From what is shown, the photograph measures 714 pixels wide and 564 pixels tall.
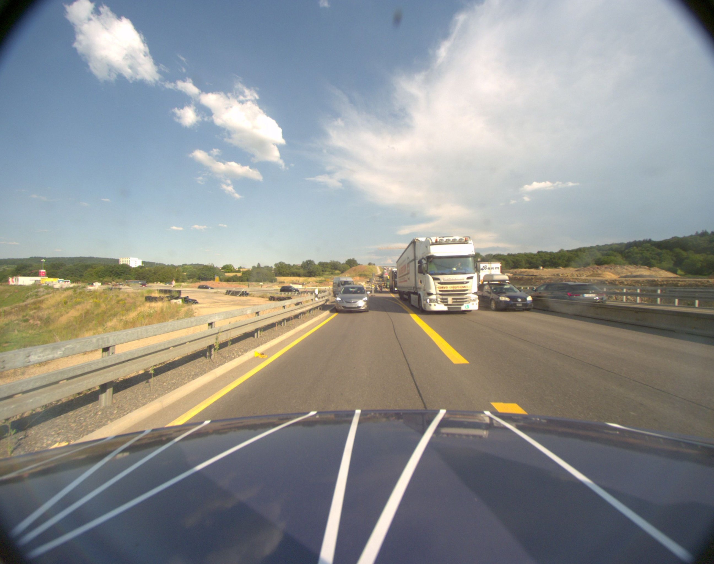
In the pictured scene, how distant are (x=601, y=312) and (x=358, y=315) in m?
9.70

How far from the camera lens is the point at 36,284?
72.9 metres

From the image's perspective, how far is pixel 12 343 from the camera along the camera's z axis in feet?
115

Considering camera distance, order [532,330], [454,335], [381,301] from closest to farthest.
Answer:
[454,335] → [532,330] → [381,301]

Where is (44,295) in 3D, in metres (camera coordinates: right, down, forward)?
(-78.81, 2.56, 62.93)

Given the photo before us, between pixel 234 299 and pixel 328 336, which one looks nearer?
pixel 328 336

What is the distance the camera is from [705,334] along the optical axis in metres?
6.36

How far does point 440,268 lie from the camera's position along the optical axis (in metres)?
13.7

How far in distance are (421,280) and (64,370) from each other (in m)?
11.9

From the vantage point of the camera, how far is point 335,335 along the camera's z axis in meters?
8.18

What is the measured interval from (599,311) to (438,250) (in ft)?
20.5

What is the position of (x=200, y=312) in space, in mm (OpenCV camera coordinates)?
(-13586, 2414, 21554)

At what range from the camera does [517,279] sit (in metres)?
48.8

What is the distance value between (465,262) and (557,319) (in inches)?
177

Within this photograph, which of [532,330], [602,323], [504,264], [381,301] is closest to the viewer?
[532,330]

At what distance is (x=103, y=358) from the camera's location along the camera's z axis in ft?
10.5

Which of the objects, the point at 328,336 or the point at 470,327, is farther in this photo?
the point at 470,327

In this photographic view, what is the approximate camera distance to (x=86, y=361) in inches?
118

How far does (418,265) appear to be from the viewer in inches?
484

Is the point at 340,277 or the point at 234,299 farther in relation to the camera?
the point at 234,299

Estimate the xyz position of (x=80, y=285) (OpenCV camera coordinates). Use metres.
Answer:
(-68.45, 0.23, 61.72)

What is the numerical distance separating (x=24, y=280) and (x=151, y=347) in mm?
123207

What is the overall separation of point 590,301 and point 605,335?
14.8 ft
